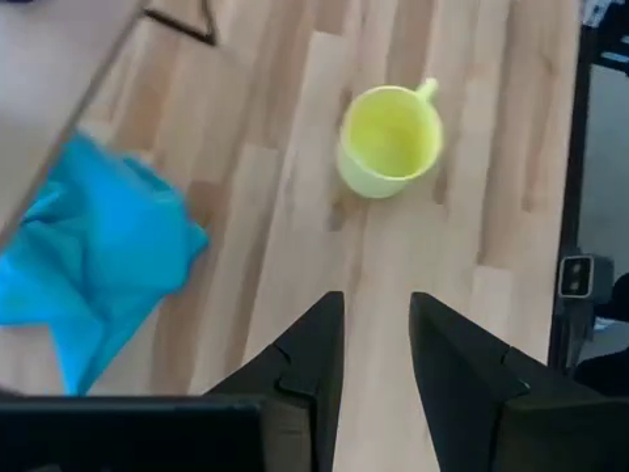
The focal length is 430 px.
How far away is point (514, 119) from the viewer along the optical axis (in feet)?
1.596

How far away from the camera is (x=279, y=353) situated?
0.235ft

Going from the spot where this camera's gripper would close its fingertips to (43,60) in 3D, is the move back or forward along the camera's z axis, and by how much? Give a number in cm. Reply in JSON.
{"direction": "forward", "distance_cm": 19.2}

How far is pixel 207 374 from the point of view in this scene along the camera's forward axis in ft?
1.365

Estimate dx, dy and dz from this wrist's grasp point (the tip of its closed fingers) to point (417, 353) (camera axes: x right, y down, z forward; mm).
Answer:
(6, 7, -12)

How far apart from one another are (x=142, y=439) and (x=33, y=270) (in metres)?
0.414

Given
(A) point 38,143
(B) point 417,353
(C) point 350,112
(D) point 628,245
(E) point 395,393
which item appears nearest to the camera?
(B) point 417,353

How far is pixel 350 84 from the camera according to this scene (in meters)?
0.477

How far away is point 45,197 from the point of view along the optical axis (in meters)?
0.408

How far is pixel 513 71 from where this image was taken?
497mm

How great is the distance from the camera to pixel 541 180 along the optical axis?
1.566 ft

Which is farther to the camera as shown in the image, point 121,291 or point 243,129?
point 243,129

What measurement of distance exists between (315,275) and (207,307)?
0.363 feet

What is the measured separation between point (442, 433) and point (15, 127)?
1.065 feet

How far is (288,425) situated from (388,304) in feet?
1.340

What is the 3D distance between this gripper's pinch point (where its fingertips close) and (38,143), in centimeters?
28.2

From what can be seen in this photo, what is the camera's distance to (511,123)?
19.11 inches

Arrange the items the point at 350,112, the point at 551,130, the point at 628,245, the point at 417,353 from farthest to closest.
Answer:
the point at 628,245 > the point at 551,130 > the point at 350,112 > the point at 417,353

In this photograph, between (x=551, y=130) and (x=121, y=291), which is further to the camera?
(x=551, y=130)

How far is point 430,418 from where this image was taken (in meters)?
0.088

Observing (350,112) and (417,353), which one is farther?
(350,112)

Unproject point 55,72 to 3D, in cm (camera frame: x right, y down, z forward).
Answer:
(-17.5, -11.1, 30.0)

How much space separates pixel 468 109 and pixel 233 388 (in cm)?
49.4

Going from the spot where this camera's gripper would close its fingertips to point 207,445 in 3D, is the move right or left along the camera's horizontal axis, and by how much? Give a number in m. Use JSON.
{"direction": "left", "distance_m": 0.027}

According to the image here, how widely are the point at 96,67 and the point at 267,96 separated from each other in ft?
0.642

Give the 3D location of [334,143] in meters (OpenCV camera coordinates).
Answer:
(0.023, -0.101, 0.464)

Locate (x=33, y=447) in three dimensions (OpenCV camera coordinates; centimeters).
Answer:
(-2.4, 1.8, 3.7)
